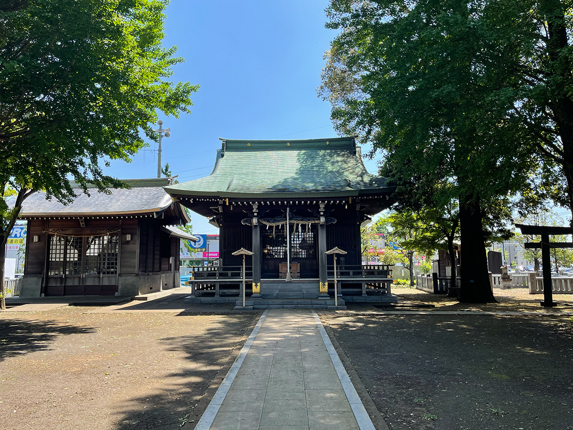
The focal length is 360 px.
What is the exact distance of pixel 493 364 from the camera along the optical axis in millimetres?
6469

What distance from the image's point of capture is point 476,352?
7324 millimetres

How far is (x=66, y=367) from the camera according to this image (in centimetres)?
648

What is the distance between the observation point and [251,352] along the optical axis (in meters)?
7.21

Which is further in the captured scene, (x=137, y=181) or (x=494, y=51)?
(x=137, y=181)

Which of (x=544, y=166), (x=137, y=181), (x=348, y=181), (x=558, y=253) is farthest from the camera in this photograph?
(x=558, y=253)

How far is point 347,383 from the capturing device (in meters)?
5.21

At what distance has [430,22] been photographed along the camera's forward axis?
411 inches

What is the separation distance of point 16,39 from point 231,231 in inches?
451

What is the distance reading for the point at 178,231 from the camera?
26594 mm

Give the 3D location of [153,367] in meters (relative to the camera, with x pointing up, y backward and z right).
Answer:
(-2.68, -6.42, -2.35)

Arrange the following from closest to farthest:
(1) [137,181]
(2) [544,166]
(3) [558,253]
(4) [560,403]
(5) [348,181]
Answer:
(4) [560,403]
(2) [544,166]
(5) [348,181]
(1) [137,181]
(3) [558,253]

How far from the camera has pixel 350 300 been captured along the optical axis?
52.9ft

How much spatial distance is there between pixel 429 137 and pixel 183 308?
36.3ft

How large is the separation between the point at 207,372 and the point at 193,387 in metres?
0.73

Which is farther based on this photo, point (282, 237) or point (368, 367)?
point (282, 237)

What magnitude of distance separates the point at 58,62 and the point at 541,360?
1169 centimetres

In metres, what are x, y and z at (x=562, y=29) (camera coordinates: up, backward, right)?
(4.74, -9.34, 7.06)

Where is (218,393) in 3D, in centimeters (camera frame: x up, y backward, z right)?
(-236, -481, -89)

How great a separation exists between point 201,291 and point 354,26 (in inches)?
499

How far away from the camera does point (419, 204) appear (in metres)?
17.2

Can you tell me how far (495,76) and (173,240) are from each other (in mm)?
22021

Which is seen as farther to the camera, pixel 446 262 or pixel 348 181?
pixel 446 262
